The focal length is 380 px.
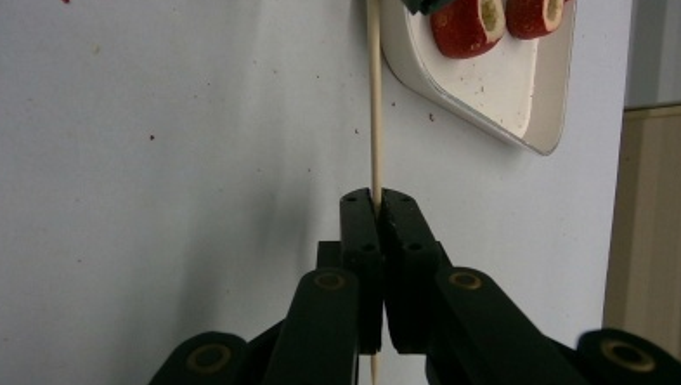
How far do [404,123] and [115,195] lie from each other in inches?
4.15

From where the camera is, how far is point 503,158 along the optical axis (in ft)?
0.689

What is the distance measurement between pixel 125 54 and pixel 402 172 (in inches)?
4.01

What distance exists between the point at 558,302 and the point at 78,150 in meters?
0.312

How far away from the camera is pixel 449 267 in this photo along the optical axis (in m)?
0.071

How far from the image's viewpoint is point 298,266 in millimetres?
119

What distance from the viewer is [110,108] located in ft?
0.272

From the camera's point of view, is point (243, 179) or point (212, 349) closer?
point (212, 349)

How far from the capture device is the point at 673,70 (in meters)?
1.162

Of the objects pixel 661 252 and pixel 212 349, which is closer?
pixel 212 349

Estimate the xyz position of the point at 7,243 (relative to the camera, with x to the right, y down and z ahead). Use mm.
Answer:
(-64, 10, 72)

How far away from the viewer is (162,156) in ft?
0.297

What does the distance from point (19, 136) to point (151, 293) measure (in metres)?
0.043

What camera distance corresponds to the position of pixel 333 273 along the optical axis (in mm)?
69

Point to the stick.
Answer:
(375, 92)

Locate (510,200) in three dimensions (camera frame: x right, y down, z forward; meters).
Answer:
(0.098, 0.005, 0.217)

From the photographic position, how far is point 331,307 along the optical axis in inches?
2.39

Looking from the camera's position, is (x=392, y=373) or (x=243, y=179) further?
(x=392, y=373)
